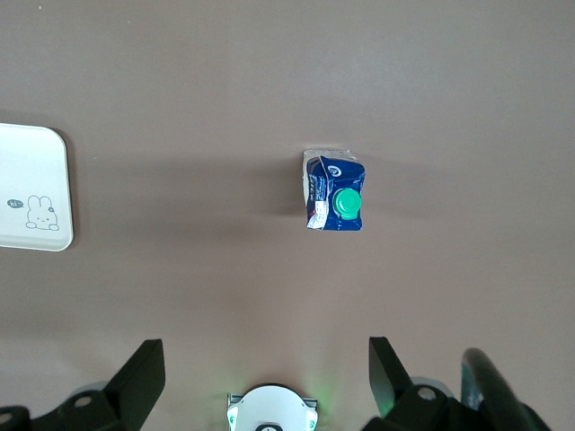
Could you work out the distance between the surface at <75, 65> and the surface at <69, 326>, in m? Roughly is fine. Just the number.
Answer:
0.49
Nearer to camera: the surface at <69, 326>, or the surface at <75, 65>?
Answer:
surface at <75, 65>
Is the surface at <527, 403> located more distant from the camera compared to the surface at <351, 183>? Yes or no?
Answer:
yes
Need depth of the surface at <243, 138> from the camera. Give it in m. Roughly is fine. Just the number.
Answer:
0.58
Distance of the surface at <452, 39> from the lens, in m? Roughly is fine. Just the number.
Answer:
0.52
depth from camera for the surface at <420, 20>
Give it in m. Roughly is fine. Just the number.
Answer:
0.52
